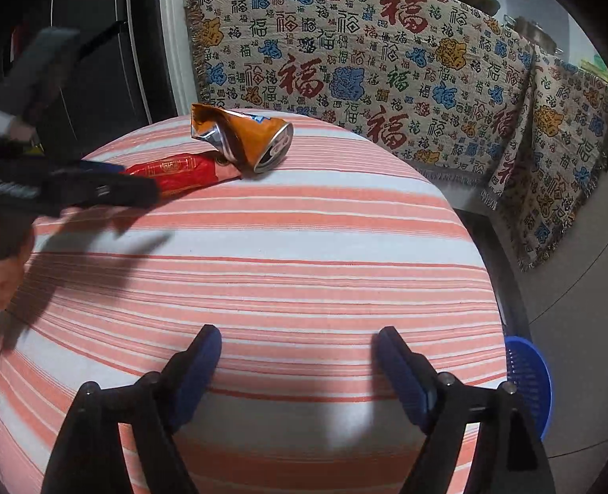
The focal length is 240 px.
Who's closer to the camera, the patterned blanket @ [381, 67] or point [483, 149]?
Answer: the patterned blanket @ [381, 67]
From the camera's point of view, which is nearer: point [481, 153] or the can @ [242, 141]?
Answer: It's the can @ [242, 141].
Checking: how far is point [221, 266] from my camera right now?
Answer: Point [221, 266] sits about 145 mm away.
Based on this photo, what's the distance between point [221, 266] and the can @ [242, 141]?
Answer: They're about 102 mm apart.
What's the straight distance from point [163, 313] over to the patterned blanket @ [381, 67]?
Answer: 658 mm or so.
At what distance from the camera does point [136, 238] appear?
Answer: Looks like 161 mm.
